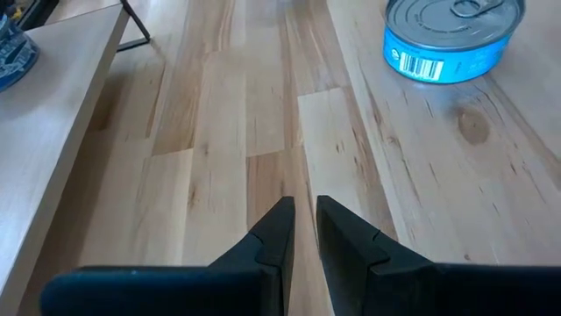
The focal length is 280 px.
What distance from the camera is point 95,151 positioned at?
252 millimetres

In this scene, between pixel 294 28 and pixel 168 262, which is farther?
pixel 294 28

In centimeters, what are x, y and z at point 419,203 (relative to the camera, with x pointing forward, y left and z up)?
(16.5, -8.0, -2.5)

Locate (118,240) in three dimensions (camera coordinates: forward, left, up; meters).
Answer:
(0.198, 0.115, -0.056)

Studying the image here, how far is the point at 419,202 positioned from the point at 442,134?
0.168 ft

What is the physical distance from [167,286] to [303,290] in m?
0.134

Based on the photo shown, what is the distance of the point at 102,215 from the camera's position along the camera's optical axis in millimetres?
212

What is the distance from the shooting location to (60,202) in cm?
22.9

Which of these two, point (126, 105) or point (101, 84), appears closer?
point (101, 84)

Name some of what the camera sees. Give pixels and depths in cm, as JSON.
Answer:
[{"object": "blue-sided can", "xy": [447, 39], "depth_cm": 18.5}]

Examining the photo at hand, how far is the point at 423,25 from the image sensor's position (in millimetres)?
197

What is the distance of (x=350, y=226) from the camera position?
0.077 m

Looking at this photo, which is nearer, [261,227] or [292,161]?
[261,227]

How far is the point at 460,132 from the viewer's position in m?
0.182

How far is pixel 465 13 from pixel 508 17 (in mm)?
25

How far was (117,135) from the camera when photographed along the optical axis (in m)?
0.256

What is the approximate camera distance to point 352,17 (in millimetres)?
268
